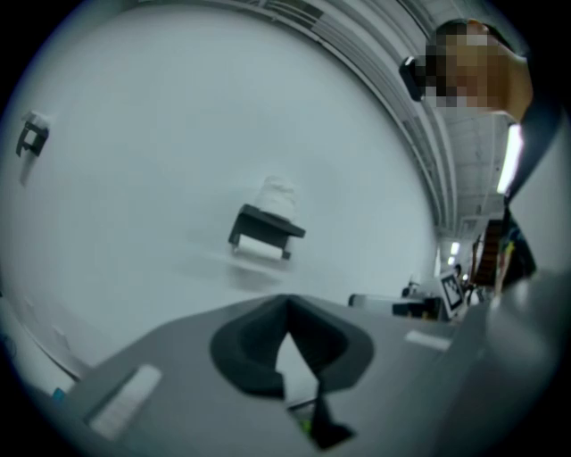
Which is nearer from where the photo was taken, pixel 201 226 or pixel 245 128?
pixel 201 226

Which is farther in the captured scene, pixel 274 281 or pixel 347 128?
pixel 347 128

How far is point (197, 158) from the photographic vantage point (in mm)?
312

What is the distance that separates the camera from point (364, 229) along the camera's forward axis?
0.629m

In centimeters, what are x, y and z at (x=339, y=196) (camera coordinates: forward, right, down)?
(55.0, 22.6, -13.4)

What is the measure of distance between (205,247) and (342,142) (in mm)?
733

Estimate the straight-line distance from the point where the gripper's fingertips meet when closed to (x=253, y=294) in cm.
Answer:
32.3

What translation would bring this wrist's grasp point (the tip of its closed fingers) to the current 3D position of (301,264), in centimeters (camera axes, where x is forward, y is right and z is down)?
(34.5, 4.1, 7.4)

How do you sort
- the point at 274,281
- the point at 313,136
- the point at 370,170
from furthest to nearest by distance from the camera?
1. the point at 370,170
2. the point at 313,136
3. the point at 274,281

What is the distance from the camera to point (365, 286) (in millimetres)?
641

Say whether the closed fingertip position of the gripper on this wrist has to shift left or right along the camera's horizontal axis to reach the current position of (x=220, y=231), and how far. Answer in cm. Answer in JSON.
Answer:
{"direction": "left", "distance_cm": 18.6}

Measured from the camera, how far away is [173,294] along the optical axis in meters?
0.276

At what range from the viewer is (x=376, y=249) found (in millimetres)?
685

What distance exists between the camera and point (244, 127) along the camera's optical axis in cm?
36.9

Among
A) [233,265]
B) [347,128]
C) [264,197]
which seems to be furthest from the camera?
[347,128]

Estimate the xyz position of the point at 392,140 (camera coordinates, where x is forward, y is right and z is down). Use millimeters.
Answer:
(931, 978, -815)

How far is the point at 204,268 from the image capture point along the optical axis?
0.319m

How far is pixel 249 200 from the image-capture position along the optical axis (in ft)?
1.246

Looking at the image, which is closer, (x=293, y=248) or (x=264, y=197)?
(x=264, y=197)

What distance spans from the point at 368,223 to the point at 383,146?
2.270 feet

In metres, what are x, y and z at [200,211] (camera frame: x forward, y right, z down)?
(0.318, -0.228, -0.042)

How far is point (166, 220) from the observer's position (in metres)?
0.277

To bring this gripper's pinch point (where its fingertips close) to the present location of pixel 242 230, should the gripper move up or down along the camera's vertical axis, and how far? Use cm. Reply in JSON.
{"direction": "up", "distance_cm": 4.6}

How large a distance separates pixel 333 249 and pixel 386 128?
1324 mm

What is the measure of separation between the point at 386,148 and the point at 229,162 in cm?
117.3

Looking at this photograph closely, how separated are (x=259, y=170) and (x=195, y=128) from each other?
0.791 ft

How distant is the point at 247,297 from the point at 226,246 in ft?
0.544
